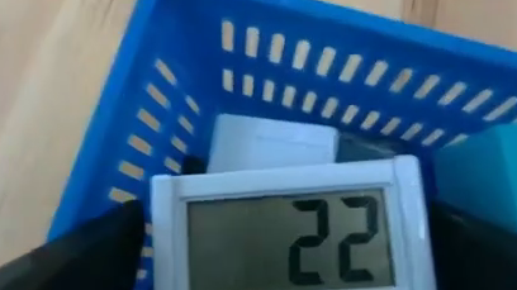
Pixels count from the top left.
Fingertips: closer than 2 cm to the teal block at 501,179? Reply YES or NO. NO
